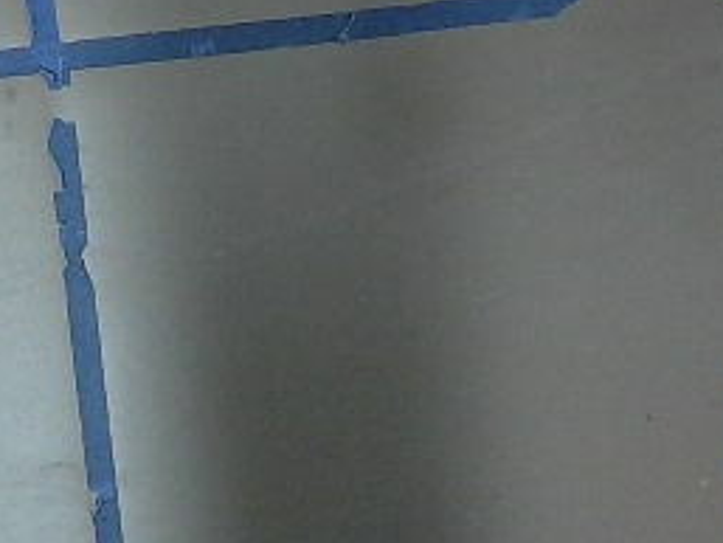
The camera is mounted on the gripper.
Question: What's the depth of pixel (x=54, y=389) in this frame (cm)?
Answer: 45.8 cm.

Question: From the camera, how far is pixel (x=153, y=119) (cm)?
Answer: 44.6 cm.

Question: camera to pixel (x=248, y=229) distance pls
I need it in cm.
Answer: 45.8 cm.

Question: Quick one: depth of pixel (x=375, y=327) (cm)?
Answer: 47.0 cm.

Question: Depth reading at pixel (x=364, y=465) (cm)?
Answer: 47.9 cm.

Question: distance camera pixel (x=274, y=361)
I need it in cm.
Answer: 46.7 cm.

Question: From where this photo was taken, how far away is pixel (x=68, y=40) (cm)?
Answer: 43.7 cm.

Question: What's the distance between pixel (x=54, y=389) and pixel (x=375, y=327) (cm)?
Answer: 11.6 cm.

